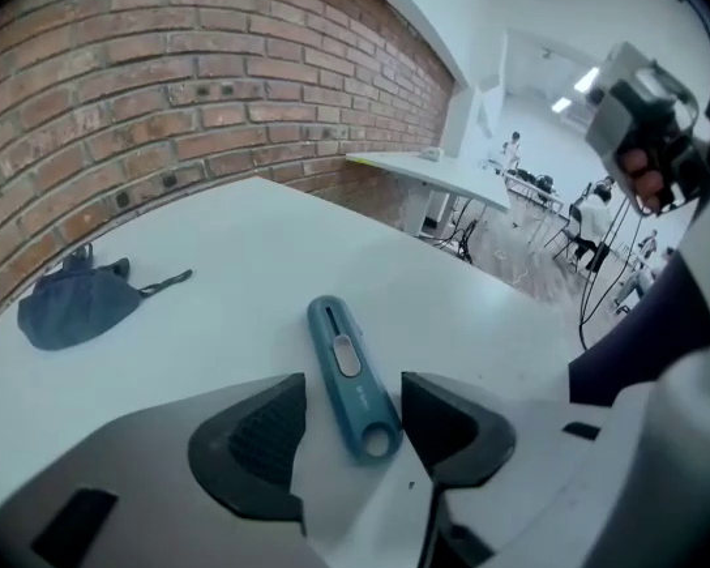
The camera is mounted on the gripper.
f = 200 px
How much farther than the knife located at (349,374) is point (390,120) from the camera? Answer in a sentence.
Along the depth axis, point (390,120) lies beyond the knife located at (349,374) by 68.3 cm.

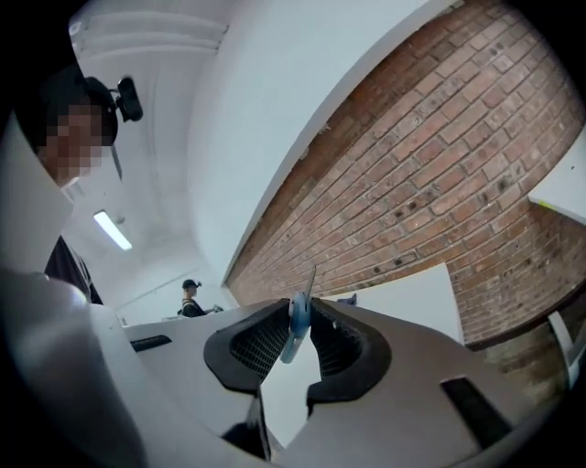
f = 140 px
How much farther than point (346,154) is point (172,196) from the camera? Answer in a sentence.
Along the depth axis, point (172,196) lies beyond point (346,154) by 144.7 cm.

